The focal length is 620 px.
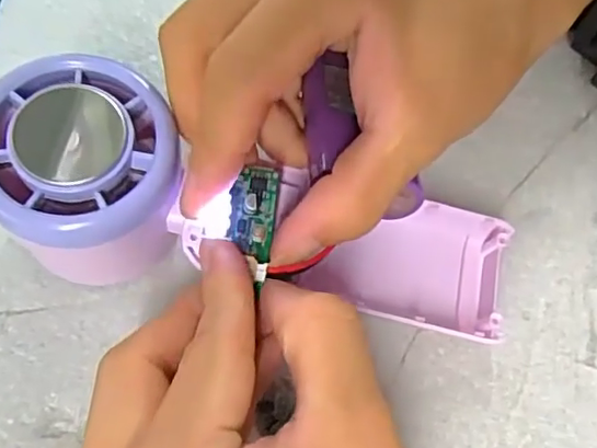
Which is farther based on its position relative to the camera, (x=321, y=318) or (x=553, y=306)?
(x=553, y=306)

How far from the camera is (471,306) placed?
0.21 meters

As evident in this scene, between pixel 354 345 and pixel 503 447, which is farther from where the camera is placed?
pixel 503 447

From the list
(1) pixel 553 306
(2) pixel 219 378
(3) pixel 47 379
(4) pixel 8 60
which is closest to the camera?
(2) pixel 219 378

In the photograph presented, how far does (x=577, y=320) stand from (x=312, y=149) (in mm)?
108

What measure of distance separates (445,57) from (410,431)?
0.12m

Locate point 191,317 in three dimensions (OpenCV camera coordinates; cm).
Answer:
(-2.9, 2.5, 16.7)

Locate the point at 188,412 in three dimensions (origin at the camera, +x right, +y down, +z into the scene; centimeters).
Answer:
(-2.3, 4.0, 12.9)

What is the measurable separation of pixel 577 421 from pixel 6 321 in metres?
0.19

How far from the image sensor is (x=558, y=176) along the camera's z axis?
0.23 meters

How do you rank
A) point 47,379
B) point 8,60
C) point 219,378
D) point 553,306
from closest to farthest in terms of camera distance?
point 219,378, point 47,379, point 553,306, point 8,60

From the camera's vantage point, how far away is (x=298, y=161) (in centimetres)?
20.5

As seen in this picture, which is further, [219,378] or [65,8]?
[65,8]

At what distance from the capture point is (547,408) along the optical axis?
0.20 metres

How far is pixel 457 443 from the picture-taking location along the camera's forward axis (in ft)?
0.64

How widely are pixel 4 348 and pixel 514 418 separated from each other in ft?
0.54

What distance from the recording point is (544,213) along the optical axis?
0.747ft

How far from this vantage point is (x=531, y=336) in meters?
0.21

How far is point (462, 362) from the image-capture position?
0.21m

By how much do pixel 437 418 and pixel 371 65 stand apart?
0.11 m

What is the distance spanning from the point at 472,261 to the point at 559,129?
0.07 m

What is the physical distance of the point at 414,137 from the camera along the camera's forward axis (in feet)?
0.55

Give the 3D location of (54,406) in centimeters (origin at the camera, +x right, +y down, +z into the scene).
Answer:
(-7.7, 5.7, 19.3)
